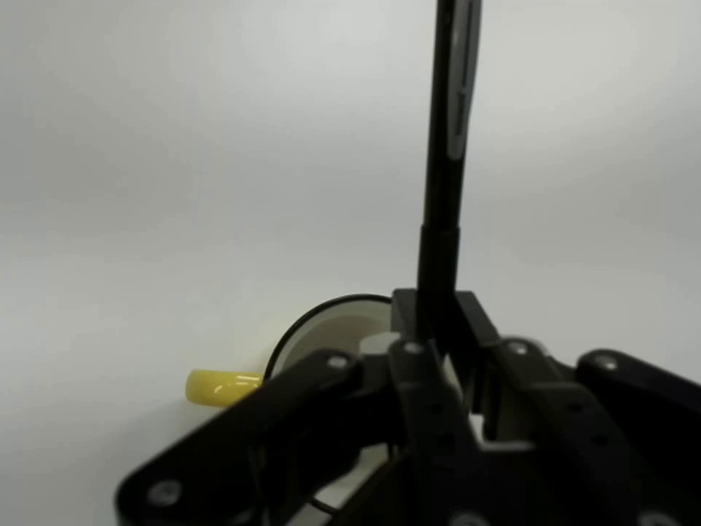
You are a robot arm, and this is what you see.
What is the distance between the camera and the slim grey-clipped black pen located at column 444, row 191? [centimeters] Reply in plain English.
The camera is separated from the slim grey-clipped black pen located at column 444, row 191 by 14.1 cm.
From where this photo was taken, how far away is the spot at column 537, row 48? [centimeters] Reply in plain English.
Looking through the camera, the spot at column 537, row 48 is about 39.9 cm away.
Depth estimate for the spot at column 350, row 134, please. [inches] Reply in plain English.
In camera coordinates, the spot at column 350, row 134 has a depth of 13.6 in.
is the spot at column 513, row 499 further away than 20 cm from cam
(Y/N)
N
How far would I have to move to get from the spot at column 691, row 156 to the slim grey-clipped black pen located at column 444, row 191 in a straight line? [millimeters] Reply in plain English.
The distance separating the spot at column 691, row 156 and the slim grey-clipped black pen located at column 444, row 191 is roughly 373 mm.
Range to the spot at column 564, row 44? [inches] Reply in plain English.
From where the picture was taken, the spot at column 564, row 44 is about 16.0 in away.
